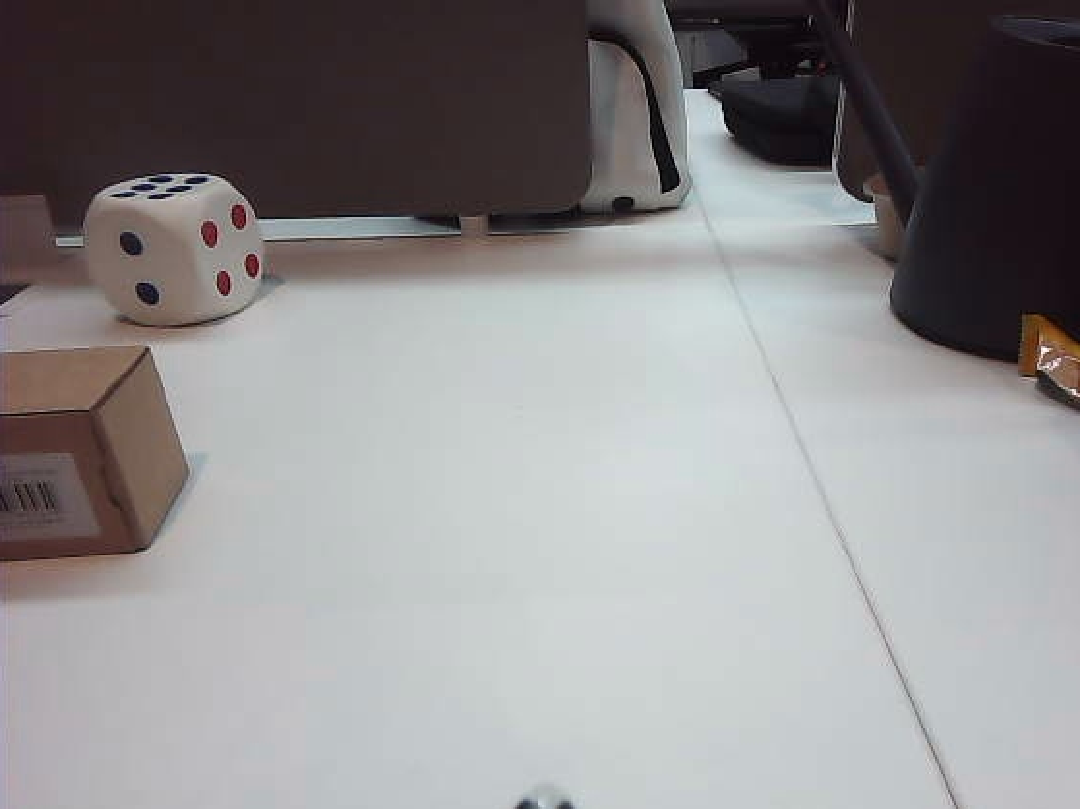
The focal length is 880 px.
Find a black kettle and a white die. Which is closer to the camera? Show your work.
Black kettle: at (1032, 184), depth ≈ 48.1 cm
White die: at (177, 244), depth ≈ 55.0 cm
Depths: 48.1 < 55.0
Closer to the camera: black kettle
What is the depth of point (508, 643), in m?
0.320
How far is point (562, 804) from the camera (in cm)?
26.2
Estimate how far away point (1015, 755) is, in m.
0.275
